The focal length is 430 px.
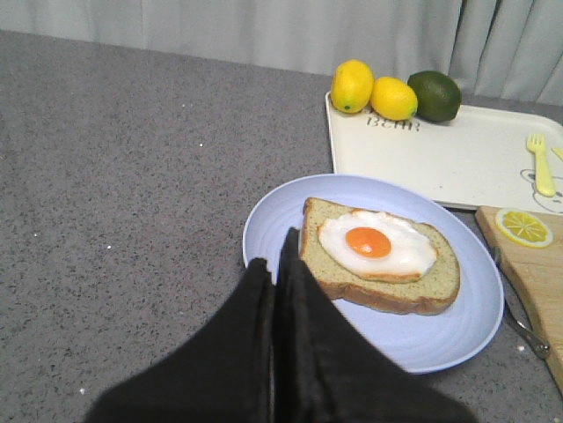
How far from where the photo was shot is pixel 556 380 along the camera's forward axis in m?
0.33

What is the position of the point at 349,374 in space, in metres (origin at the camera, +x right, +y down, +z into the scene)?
(0.010, 0.028, 0.066)

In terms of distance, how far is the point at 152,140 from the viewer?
0.53m

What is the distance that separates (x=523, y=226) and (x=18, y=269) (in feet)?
1.57

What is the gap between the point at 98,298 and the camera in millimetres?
343

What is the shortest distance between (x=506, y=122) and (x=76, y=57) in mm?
687

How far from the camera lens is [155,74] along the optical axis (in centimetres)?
67.0

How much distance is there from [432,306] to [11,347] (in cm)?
31.7

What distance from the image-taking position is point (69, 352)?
1.003 feet

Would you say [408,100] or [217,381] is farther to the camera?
[408,100]

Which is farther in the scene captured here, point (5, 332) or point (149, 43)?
point (149, 43)

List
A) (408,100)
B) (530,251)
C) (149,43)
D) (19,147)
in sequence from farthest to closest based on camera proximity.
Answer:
(149,43), (408,100), (19,147), (530,251)

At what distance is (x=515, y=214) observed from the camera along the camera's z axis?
468mm

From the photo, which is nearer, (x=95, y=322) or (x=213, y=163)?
(x=95, y=322)

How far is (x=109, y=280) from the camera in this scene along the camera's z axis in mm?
357

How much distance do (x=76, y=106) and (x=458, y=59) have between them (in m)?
0.60

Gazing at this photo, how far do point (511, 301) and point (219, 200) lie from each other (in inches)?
11.64

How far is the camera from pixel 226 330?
0.08 meters

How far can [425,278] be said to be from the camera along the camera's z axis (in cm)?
37.1

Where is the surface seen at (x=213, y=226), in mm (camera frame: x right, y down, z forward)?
(-68, 33, 423)

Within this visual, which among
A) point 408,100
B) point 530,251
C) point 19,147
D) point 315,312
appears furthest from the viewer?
point 408,100

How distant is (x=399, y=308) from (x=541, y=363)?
0.386 ft

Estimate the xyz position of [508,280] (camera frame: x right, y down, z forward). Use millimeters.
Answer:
(216, 85, 415)
